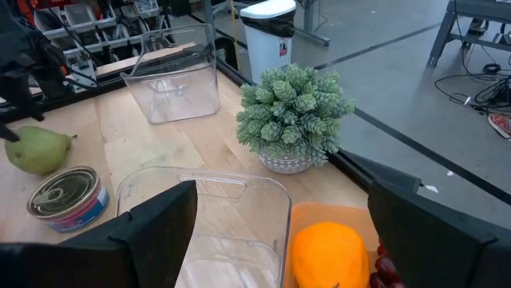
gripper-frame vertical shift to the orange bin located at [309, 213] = down by 10.5cm
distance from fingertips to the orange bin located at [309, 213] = 17.6cm
